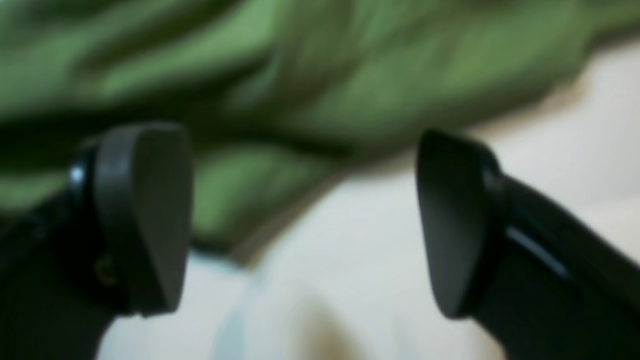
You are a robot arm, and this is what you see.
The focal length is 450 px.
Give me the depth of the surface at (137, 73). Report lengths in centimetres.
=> 20 centimetres
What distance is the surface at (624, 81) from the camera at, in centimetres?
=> 21 centimetres
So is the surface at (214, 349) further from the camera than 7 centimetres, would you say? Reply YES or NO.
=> YES
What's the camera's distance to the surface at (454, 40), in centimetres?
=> 21 centimetres
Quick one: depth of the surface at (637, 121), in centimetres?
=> 21 centimetres
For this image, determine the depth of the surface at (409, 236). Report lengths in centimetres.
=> 19 centimetres
